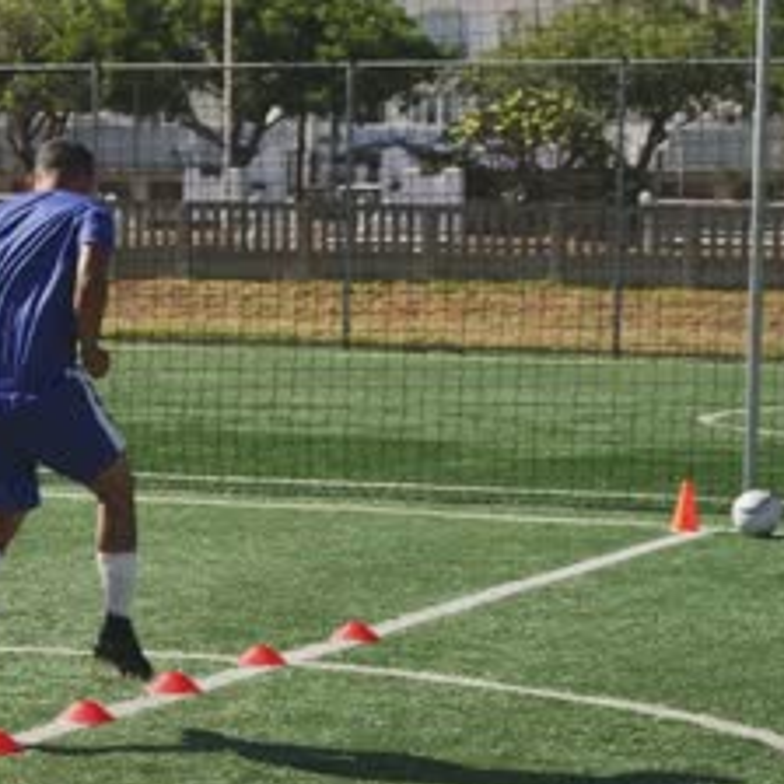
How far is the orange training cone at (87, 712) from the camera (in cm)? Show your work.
Edges: (61, 716), (114, 716)
Real size: about 18.7 cm
Apparent size = 114 - 61 = 53 px
Focal length: about 2910 px
Depth = focal length * real size / apparent size = 2910 * 18.7 / 53 = 1026.7 cm
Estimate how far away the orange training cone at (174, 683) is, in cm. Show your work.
Edges: (149, 687), (199, 687)
Real size: about 19.0 cm
Apparent size = 199 - 149 = 50 px
Depth = focal length * real size / apparent size = 2910 * 19.0 / 50 = 1105.8 cm
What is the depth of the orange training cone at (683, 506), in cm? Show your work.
Edges: (685, 478), (685, 533)
Real size: about 30.7 cm
Apparent size = 533 - 478 = 55 px
Depth = focal length * real size / apparent size = 2910 * 30.7 / 55 = 1624.3 cm
